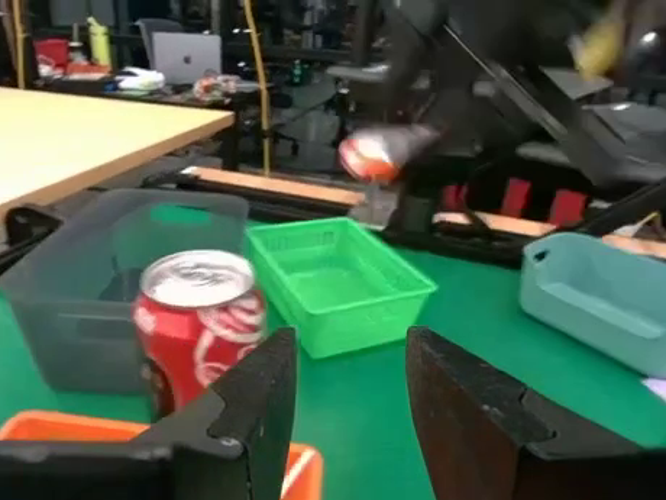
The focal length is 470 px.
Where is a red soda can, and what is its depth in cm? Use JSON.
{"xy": [200, 306], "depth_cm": 20.9}
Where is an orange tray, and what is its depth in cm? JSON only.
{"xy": [34, 425], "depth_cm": 22.8}
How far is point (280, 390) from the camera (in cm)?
7.7
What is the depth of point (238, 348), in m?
0.219
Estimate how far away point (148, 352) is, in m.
0.221
